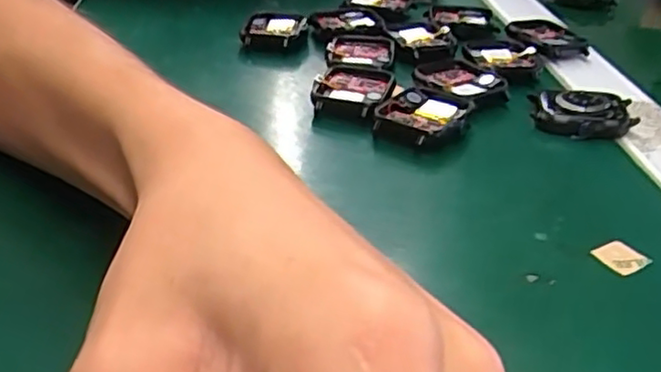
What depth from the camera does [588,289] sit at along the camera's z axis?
22.8 centimetres

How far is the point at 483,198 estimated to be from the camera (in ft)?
0.88

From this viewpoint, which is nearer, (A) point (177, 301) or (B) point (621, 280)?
(A) point (177, 301)

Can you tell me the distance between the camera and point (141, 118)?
188mm

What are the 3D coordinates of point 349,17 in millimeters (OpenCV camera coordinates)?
(12, -107, 423)

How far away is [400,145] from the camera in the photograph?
301 millimetres

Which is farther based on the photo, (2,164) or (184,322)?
(2,164)

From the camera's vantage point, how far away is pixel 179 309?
127mm

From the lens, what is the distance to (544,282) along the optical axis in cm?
22.7

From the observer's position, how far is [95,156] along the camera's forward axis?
20.4cm

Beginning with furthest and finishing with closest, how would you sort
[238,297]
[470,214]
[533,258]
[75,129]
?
[470,214]
[533,258]
[75,129]
[238,297]

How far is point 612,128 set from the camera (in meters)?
0.32

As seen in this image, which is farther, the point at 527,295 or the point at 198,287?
the point at 527,295

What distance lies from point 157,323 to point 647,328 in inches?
6.57

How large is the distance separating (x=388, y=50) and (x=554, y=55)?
0.10 m

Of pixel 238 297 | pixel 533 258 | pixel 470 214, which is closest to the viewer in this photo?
pixel 238 297

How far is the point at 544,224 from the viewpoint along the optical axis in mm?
254

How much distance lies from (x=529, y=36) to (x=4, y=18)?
0.926 feet

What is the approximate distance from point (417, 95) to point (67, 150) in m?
0.17

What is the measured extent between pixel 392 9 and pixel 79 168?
290 millimetres

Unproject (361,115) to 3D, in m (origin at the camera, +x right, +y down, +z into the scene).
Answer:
(0.014, -0.034, 0.316)

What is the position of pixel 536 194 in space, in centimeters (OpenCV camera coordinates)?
(8.4, 0.4, 27.2)
